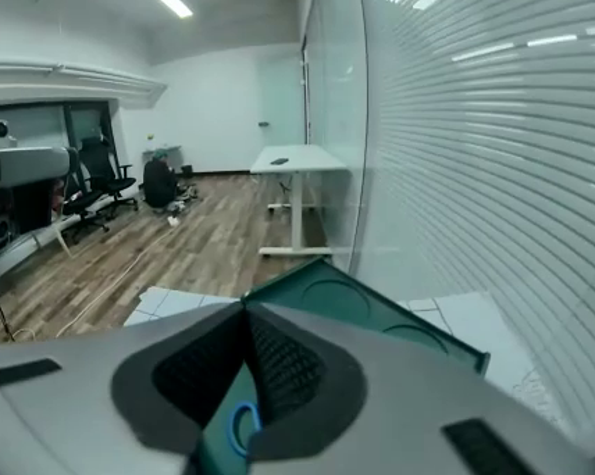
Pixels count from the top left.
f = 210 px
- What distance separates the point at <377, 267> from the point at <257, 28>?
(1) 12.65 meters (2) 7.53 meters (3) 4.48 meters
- 3
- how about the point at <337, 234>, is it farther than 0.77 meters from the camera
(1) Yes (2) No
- 1
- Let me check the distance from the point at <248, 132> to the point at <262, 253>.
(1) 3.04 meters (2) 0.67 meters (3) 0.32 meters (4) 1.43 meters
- 1
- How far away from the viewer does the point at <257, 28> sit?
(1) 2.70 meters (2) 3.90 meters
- 1
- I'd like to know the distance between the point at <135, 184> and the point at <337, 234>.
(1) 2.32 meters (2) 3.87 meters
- 2
